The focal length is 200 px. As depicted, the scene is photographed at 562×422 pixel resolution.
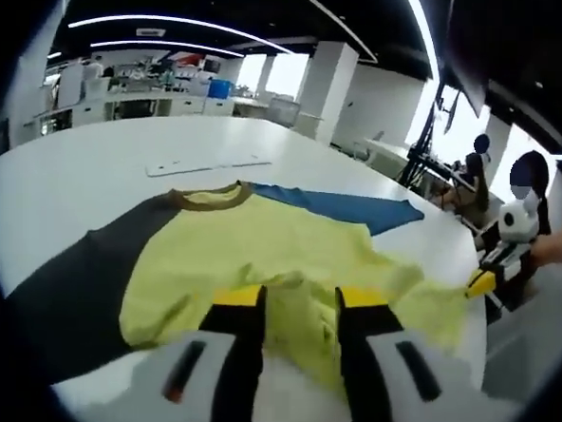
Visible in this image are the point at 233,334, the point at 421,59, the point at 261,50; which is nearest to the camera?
the point at 233,334

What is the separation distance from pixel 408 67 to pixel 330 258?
17.531 ft

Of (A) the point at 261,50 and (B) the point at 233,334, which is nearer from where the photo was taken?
(B) the point at 233,334

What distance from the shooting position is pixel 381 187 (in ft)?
1.80

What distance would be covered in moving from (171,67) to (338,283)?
20.746 feet

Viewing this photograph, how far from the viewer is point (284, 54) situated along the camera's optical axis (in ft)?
15.63

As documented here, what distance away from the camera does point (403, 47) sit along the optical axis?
2.40 m

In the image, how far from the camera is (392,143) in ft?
13.29

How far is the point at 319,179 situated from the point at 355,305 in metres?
0.41

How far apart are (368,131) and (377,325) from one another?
516.0cm

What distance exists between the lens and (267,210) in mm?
292

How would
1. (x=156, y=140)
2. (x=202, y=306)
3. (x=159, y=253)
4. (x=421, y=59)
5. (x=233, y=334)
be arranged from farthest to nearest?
(x=421, y=59) → (x=156, y=140) → (x=159, y=253) → (x=202, y=306) → (x=233, y=334)

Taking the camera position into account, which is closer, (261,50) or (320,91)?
(320,91)

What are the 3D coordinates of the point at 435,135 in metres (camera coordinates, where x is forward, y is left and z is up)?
(0.621, -0.654, 0.320)

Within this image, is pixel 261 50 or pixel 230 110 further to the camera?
pixel 261 50

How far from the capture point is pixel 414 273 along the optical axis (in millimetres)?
236

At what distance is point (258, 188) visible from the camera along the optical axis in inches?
13.57

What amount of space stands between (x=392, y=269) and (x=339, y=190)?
240mm

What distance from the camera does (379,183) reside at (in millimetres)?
577

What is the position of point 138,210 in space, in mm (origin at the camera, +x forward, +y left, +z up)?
(216, 191, -2)

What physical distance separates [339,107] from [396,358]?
4847 mm

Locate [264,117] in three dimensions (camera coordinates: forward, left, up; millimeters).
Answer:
(2660, 259, 1341)

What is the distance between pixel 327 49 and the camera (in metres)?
3.28
